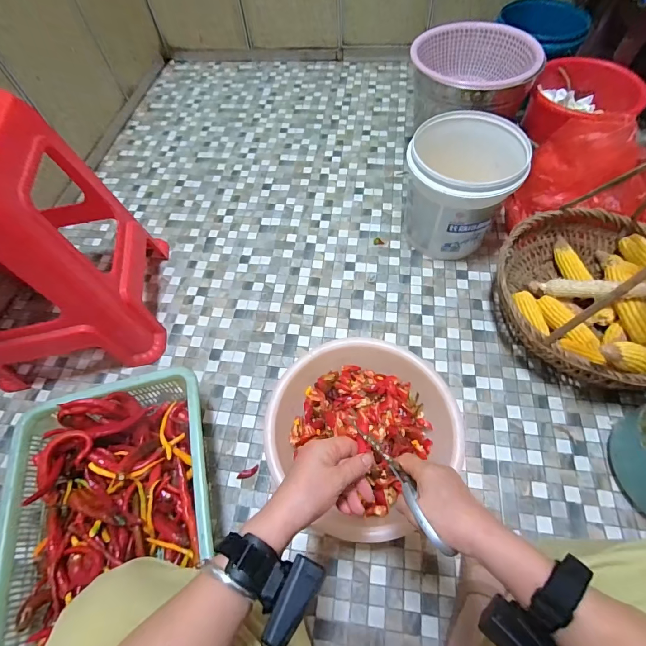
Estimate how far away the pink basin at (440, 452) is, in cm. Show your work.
Edge pixels: (364, 338), (364, 544)
Physical size ≈ 40.7 cm
Apparent size = 544 − 338 = 206 px
Focal length ≈ 360 px
Depth = focal length × physical size / apparent size = 360 × 40.7 / 206 = 71.1 cm
